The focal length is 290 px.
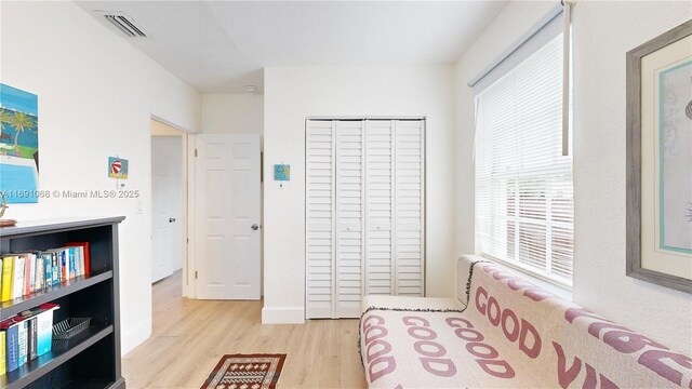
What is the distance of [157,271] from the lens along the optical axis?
4340 mm

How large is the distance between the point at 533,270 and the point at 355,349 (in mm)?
1481

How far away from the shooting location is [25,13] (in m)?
1.65

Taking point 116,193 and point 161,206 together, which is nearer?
point 116,193

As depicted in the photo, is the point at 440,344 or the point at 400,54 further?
the point at 400,54

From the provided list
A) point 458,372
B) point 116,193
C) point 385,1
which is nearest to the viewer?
point 458,372

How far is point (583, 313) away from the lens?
3.96 feet

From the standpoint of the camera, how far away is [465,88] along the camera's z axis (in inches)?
106

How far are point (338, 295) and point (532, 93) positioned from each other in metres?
2.36

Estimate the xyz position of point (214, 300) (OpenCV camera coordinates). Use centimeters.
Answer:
(-159, 129, 357)

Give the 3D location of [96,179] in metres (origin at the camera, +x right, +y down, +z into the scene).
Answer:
(-1.81, -0.11, 2.13)

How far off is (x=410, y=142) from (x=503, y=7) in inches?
51.0

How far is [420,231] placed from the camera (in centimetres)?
299

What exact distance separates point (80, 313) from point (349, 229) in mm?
2096

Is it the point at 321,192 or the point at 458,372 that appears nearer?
the point at 458,372

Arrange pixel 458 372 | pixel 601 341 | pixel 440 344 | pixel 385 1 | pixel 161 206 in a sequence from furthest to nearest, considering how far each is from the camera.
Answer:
1. pixel 161 206
2. pixel 385 1
3. pixel 440 344
4. pixel 458 372
5. pixel 601 341

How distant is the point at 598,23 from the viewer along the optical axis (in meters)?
1.28

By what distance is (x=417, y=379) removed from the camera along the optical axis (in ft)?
4.39

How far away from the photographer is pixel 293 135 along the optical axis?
2.93 m

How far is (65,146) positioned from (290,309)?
2.17 metres

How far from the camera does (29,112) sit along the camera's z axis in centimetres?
166

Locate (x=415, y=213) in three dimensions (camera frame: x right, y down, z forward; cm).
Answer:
(71, 19, 299)

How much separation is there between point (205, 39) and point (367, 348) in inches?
102
